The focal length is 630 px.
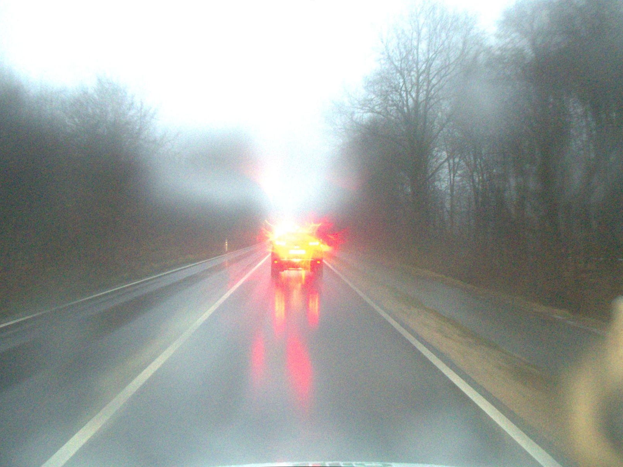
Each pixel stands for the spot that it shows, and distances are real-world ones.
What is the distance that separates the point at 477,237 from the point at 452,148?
4.40 meters

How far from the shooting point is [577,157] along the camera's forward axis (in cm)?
2035

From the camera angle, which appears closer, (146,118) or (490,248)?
(490,248)

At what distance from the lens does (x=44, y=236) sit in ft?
90.3

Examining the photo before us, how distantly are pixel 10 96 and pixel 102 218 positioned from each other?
17.6 meters

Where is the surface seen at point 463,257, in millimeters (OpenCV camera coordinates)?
(7238, 1068, 29850)

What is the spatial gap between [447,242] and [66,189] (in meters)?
20.2

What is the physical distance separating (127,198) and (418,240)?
20.3 meters

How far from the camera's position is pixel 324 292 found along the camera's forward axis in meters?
20.0

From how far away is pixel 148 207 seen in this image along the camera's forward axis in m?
43.0

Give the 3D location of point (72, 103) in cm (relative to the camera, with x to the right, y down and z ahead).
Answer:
(-1371, -710, 3603)

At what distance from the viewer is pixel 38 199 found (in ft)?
89.8

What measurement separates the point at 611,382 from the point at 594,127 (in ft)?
53.6

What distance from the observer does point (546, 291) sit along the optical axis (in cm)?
2365

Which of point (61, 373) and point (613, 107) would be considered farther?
point (613, 107)

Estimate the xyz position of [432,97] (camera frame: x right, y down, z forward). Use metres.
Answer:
(8.10, -8.71, 42.24)

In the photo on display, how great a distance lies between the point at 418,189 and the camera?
43978mm

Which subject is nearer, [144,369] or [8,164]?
[144,369]

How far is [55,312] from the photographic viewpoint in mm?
12810

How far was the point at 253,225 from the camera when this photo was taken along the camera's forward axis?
65.7 feet

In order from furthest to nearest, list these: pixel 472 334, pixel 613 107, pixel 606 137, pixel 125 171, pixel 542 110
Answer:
1. pixel 125 171
2. pixel 542 110
3. pixel 613 107
4. pixel 606 137
5. pixel 472 334

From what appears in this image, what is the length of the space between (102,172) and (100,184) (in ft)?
9.96

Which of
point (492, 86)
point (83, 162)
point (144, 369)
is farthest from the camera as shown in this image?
point (83, 162)
